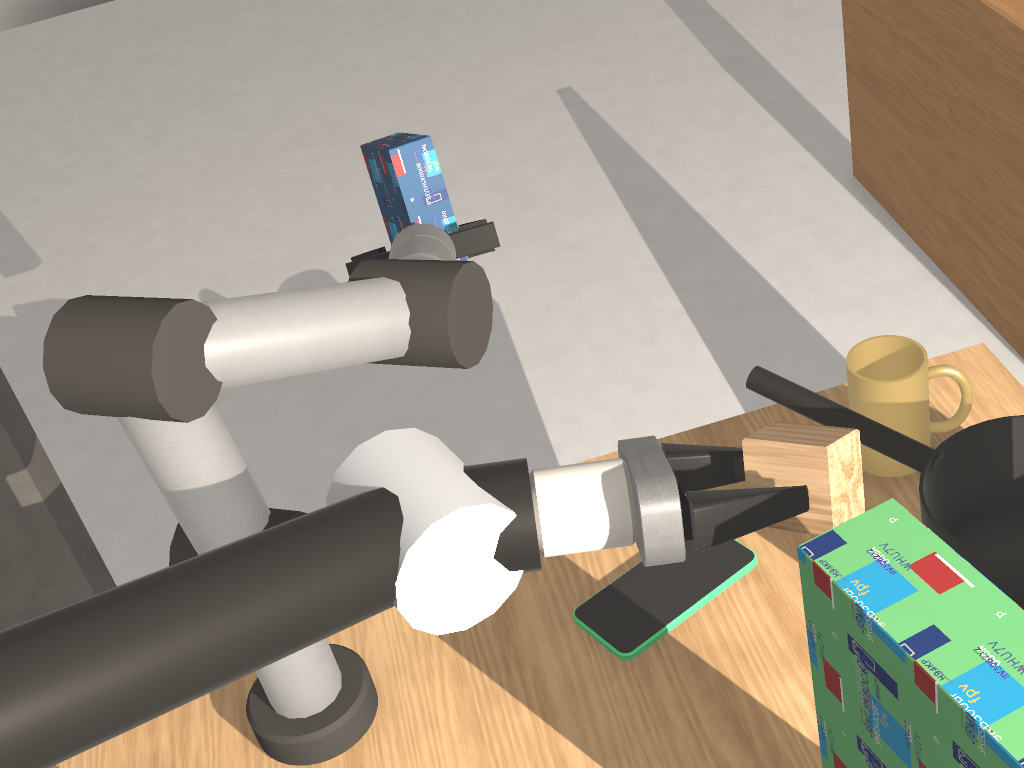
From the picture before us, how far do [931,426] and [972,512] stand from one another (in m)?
0.094

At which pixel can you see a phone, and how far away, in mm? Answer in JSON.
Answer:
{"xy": [660, 597], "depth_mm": 1149}

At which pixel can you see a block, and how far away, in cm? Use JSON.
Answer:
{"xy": [809, 466], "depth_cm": 85.5}

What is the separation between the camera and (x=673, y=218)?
302.6 cm

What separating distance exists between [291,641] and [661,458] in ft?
0.844

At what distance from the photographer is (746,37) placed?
3.685 m

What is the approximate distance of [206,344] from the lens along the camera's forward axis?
89.2 cm

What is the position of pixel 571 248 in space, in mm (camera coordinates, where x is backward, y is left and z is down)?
(-3014, -130, -296)

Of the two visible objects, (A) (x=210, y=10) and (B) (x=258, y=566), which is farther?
(A) (x=210, y=10)

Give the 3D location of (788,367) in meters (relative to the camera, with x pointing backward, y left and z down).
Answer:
(-2.527, -0.506, -0.030)

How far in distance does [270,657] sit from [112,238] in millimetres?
2933

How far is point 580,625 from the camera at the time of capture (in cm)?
114.7

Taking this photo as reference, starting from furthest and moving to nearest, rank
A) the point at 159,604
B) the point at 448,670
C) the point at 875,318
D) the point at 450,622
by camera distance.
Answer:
the point at 875,318, the point at 448,670, the point at 450,622, the point at 159,604

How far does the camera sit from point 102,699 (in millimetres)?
681

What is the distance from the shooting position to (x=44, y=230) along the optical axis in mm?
3633

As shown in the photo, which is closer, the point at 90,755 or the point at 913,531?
the point at 913,531

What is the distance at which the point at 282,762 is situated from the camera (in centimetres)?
109.7

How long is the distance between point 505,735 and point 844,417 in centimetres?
37.5

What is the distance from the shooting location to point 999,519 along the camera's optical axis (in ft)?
3.760
